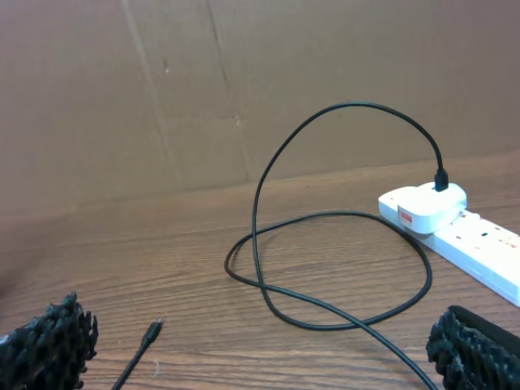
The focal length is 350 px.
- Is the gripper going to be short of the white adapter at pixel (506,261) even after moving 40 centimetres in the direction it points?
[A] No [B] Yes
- A
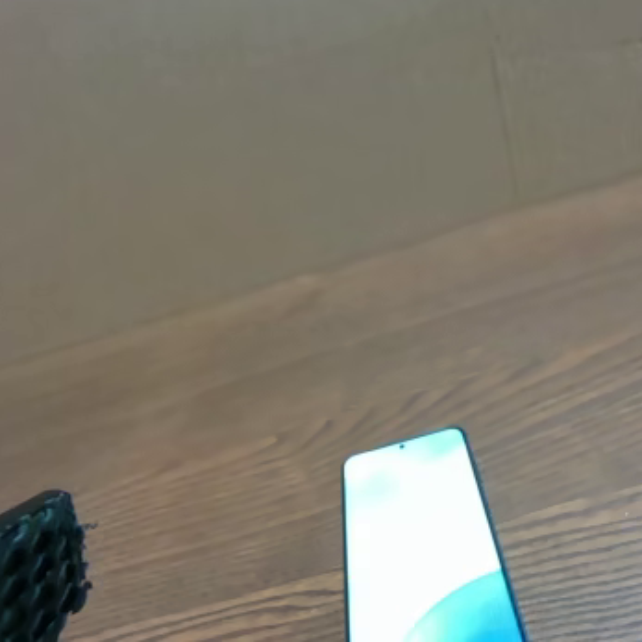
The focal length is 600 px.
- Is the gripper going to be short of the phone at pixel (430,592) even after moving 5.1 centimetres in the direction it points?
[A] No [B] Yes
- B
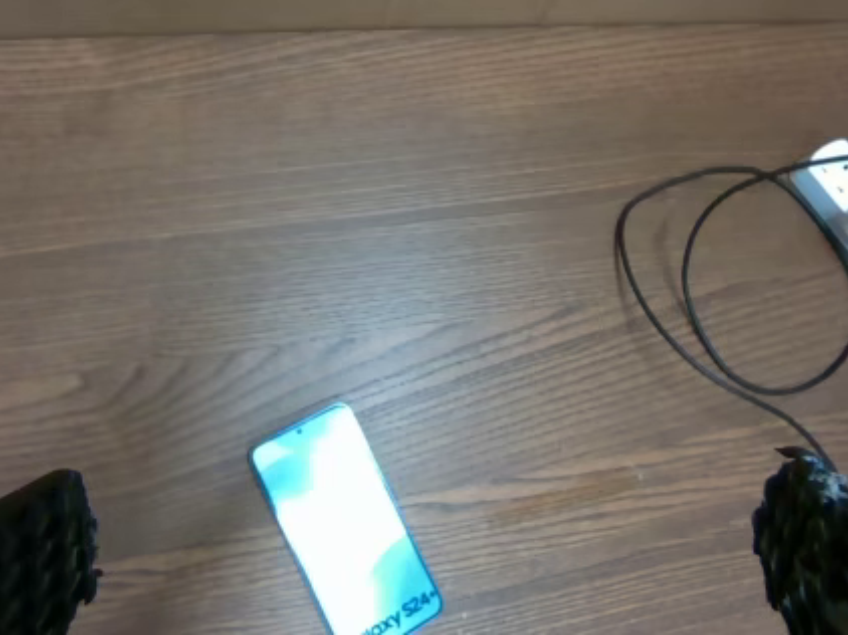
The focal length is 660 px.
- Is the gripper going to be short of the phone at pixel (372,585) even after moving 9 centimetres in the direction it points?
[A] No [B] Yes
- B
